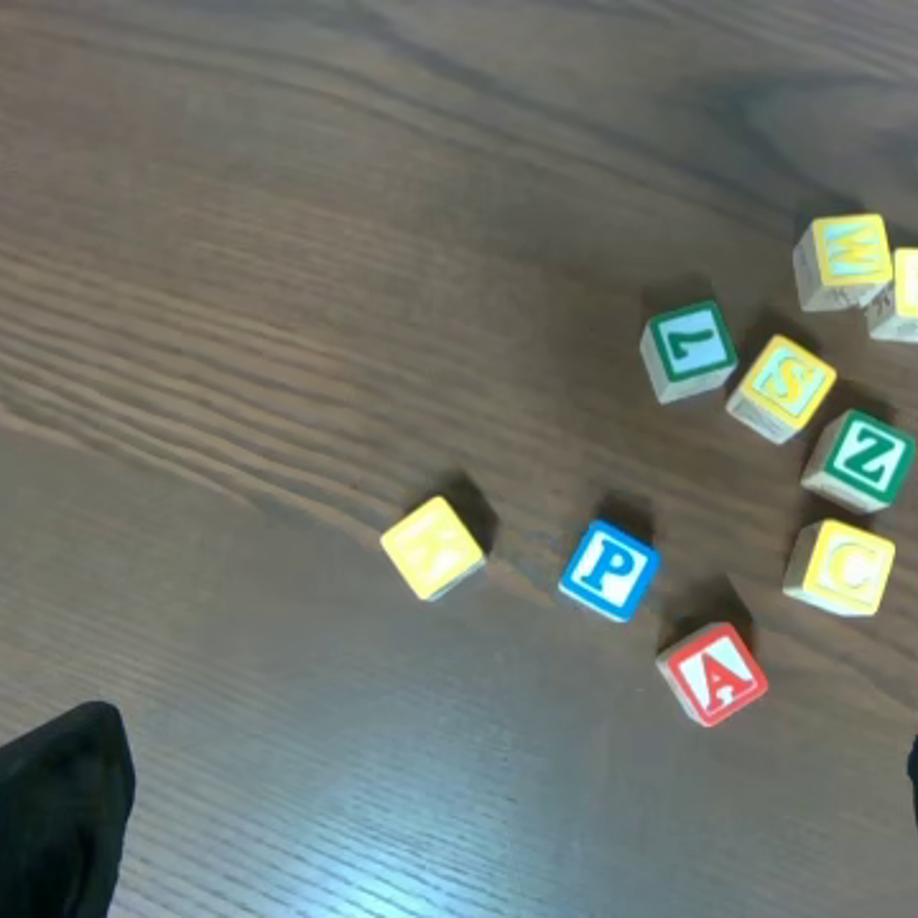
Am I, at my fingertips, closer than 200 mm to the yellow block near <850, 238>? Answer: No.
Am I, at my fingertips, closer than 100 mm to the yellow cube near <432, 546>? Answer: No.
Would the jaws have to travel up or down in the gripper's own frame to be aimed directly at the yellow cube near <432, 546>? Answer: Down.
